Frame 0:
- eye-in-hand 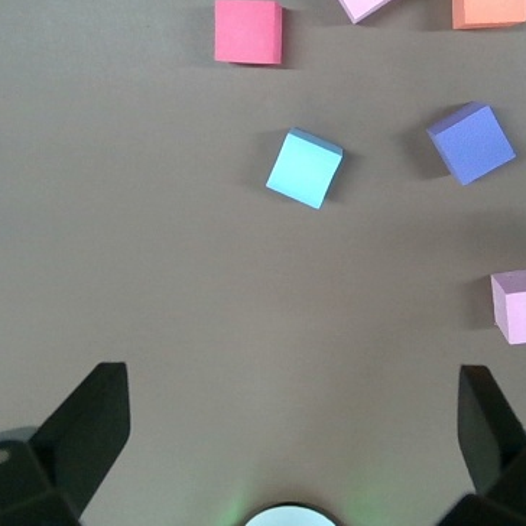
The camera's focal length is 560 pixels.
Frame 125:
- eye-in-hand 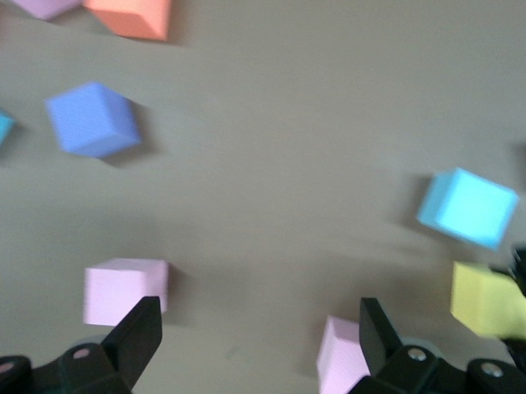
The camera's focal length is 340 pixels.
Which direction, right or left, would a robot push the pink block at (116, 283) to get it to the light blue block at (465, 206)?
right

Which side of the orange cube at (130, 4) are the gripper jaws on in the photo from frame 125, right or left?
right

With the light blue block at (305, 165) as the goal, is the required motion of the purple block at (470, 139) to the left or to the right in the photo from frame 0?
left

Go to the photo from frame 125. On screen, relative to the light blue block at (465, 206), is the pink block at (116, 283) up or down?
down

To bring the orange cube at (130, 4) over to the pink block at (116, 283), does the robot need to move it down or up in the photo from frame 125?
down

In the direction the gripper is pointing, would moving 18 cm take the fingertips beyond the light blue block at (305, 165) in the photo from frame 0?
no

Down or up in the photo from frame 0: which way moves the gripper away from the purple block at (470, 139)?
down

